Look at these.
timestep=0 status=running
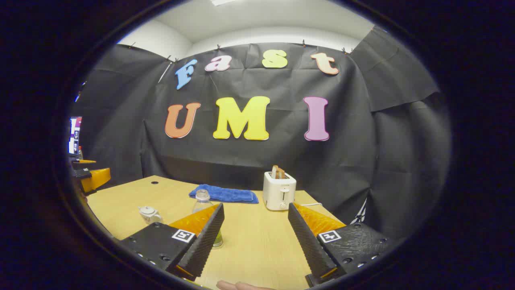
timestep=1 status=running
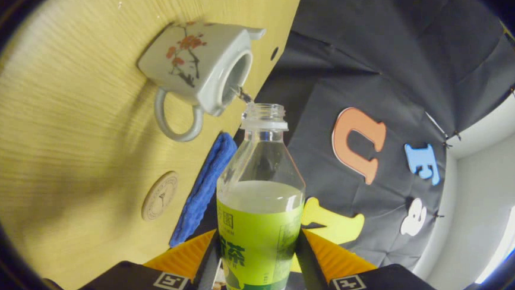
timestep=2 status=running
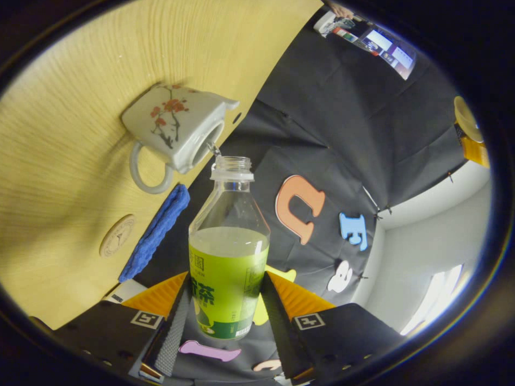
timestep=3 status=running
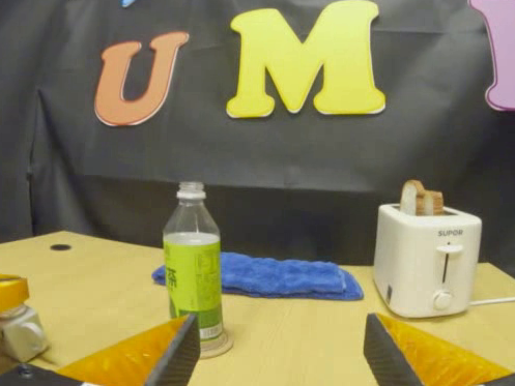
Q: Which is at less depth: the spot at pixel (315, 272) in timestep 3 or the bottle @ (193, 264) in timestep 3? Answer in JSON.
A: {"estimate": "bottle @ (193, 264) in timestep 3"}
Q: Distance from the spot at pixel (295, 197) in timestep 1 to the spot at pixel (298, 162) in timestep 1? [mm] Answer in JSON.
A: {"estimate_mm": 610}
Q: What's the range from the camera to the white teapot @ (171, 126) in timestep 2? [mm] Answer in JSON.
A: {"estimate_mm": 97}
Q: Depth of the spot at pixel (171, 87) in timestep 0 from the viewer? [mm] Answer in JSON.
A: {"estimate_mm": 938}
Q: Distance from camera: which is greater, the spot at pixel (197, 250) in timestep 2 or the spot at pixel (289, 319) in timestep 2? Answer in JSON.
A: {"estimate": "spot at pixel (197, 250) in timestep 2"}
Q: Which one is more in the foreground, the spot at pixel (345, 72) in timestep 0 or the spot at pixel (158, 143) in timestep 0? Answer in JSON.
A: {"estimate": "spot at pixel (345, 72) in timestep 0"}
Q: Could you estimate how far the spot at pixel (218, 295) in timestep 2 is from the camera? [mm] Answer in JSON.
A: {"estimate_mm": 101}
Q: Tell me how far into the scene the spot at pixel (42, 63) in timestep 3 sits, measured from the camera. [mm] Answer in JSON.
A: {"estimate_mm": 1081}
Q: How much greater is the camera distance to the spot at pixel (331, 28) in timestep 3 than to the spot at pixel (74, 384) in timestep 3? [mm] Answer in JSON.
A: {"estimate_mm": 587}
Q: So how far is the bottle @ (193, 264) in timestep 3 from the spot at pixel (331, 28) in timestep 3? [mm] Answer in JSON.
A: {"estimate_mm": 643}
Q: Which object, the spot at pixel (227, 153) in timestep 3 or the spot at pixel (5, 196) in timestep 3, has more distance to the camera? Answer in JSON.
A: {"estimate": "spot at pixel (5, 196) in timestep 3"}
